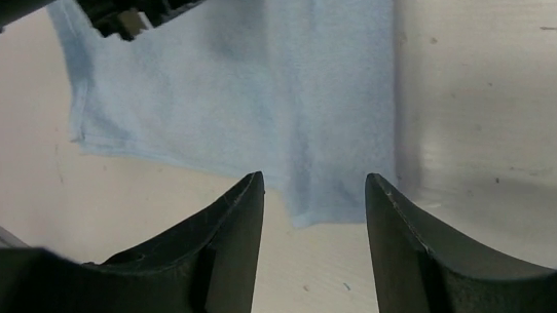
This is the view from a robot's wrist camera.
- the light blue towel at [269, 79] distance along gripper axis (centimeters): 8.7
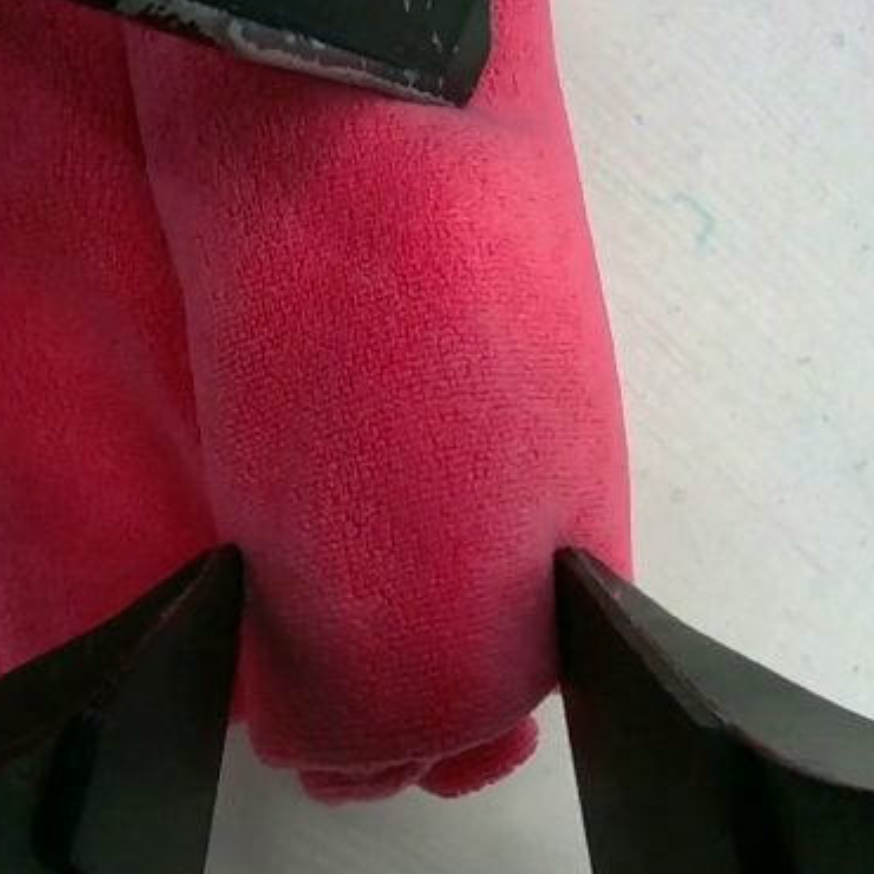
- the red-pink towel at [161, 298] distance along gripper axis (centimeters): 3.7
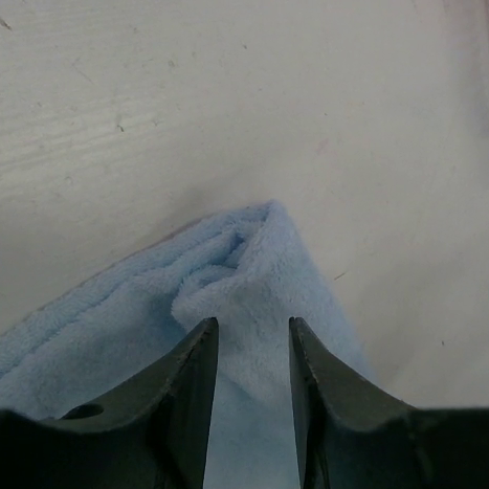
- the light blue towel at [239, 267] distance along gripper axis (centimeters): 4.2
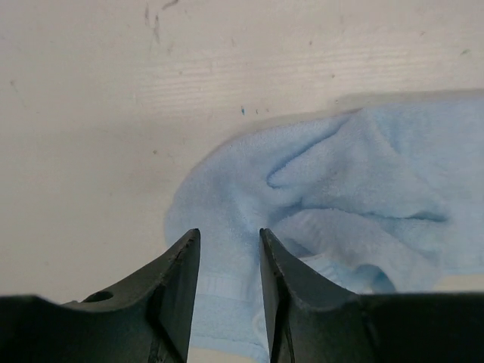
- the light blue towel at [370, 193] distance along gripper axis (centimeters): 5.0
